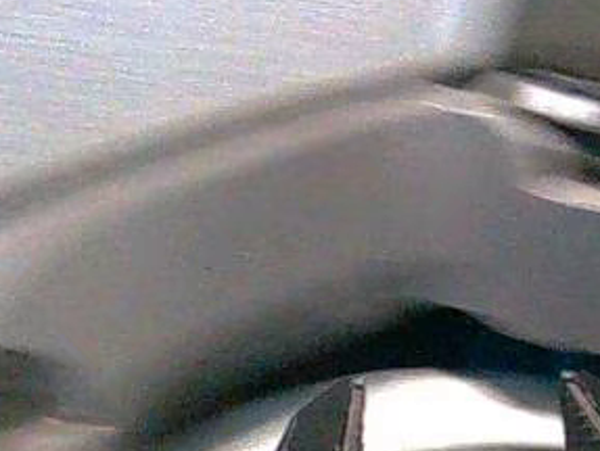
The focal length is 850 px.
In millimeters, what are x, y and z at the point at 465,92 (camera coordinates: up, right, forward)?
(50, 63, 322)

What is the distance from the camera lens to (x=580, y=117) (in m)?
0.33

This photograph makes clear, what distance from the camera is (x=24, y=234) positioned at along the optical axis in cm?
22.7

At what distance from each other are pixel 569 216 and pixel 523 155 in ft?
0.10

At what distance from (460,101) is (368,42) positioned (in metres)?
0.19

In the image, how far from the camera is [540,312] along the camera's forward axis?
342mm

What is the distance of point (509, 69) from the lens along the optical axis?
36.4cm

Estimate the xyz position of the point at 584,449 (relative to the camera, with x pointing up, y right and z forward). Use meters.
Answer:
(-0.025, 0.032, 0.091)

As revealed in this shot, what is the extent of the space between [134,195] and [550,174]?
16.4 centimetres

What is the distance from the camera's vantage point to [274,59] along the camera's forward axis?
464 millimetres

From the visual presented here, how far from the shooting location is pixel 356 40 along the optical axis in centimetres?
49.2

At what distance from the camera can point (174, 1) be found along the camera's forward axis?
0.41 metres

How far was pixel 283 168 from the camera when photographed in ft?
0.93

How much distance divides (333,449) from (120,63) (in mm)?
351

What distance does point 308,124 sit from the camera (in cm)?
28.6

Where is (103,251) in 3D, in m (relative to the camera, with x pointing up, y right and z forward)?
(-0.008, -0.055, 0.242)
